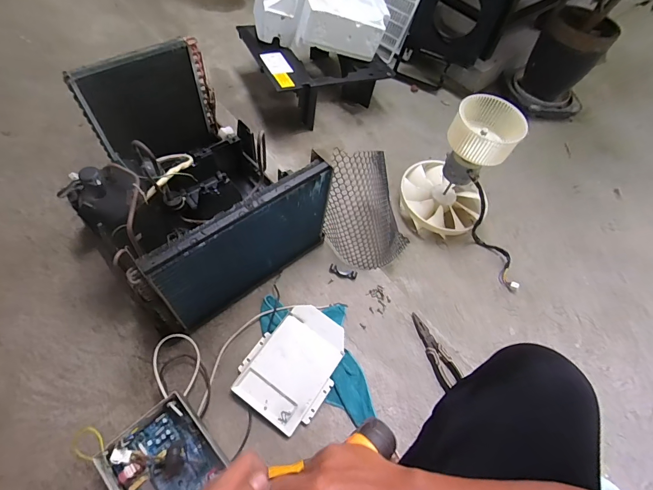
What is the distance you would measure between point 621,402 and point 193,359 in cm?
109.6

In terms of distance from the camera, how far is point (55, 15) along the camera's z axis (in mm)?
1374

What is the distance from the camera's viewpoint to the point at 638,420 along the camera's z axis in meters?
0.926

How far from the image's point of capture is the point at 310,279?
88.6 centimetres

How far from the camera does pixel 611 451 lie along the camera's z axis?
2.883 ft

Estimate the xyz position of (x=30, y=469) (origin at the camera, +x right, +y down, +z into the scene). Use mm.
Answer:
(-537, 407, 642)

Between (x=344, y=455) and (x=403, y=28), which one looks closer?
(x=344, y=455)

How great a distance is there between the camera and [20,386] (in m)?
0.702

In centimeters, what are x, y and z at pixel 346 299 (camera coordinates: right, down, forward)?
(5.0, 13.3, 87.2)

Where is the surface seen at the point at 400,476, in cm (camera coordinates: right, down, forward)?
(7.4, 22.9, 35.1)

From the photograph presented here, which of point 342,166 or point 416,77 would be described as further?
point 416,77

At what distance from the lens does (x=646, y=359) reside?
1.009m

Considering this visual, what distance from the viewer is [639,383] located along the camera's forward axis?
0.971m

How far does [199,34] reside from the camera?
1575 millimetres

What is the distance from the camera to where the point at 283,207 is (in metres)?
0.672

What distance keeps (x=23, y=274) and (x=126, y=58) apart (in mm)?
554

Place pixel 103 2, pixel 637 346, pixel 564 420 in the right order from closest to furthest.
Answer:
1. pixel 564 420
2. pixel 637 346
3. pixel 103 2

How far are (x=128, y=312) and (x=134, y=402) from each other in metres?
0.196

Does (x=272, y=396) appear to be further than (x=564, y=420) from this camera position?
Yes

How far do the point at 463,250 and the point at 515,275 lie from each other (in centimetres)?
16.0

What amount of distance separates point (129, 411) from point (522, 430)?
692 millimetres

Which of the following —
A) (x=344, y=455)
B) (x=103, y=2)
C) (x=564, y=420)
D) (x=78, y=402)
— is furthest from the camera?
(x=103, y=2)

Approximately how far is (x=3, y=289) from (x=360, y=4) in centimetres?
133.9
